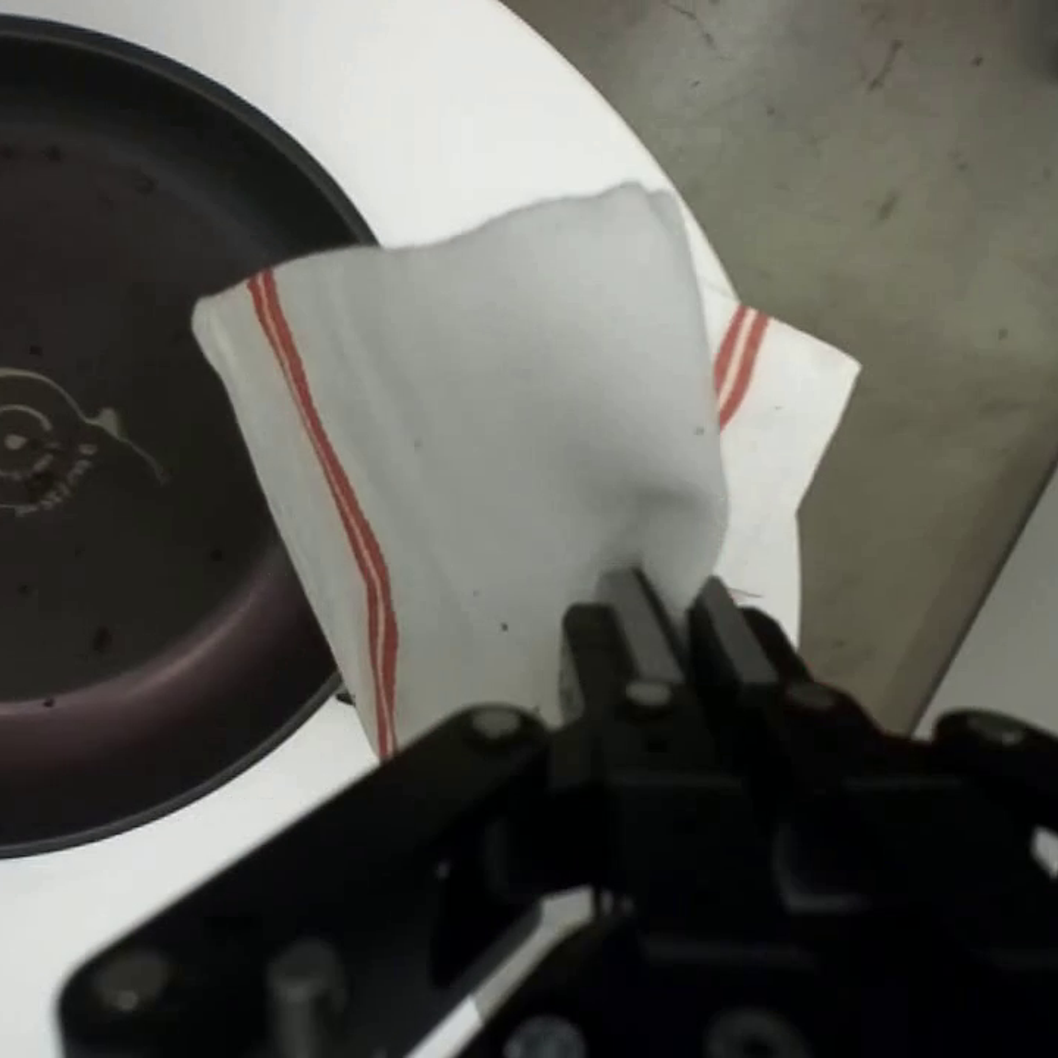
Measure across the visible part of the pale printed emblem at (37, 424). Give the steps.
True size ≈ 5.6 cm
Edge pixels: (23, 371), (59, 506)
Size in the image = √((59 − 23)² + (506 − 371)²) = 140 px
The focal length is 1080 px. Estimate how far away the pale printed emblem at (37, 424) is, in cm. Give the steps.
Depth = focal length × true size ÷ size in the image = 1080 × 5.6 ÷ 140 = 43.2 cm
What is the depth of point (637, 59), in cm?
124.2
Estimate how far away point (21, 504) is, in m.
0.438
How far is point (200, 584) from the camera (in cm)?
47.8
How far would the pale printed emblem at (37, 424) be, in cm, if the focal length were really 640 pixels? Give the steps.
Depth = focal length × true size ÷ size in the image = 640 × 5.6 ÷ 140 = 25.6 cm
